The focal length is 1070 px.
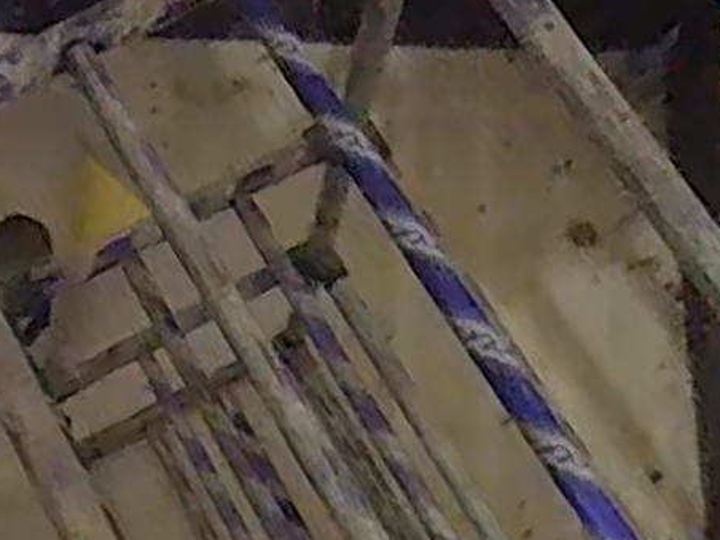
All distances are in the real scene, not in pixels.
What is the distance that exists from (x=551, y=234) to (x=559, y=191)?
35 millimetres

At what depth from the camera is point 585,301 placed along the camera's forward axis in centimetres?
93.4

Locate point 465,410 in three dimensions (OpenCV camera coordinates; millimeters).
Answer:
(84, 115, 903)

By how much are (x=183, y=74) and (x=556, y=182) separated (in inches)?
12.59

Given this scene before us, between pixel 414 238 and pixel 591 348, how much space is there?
60.8 centimetres

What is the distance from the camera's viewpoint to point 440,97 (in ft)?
3.118

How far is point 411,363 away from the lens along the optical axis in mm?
902

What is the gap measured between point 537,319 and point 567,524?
175mm

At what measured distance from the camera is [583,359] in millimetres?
929

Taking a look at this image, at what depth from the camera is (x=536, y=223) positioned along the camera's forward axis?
93.7 cm

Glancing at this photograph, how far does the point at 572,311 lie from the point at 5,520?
0.490 metres

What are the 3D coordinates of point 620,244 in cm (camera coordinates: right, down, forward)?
(20.6, -1.9, 93.0)

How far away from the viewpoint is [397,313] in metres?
0.901

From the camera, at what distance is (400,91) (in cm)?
94.7

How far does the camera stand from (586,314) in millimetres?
933

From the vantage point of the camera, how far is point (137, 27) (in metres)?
0.378

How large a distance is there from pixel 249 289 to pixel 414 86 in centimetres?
33.2

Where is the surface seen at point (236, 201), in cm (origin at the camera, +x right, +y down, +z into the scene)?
(-6.1, -3.4, 53.6)
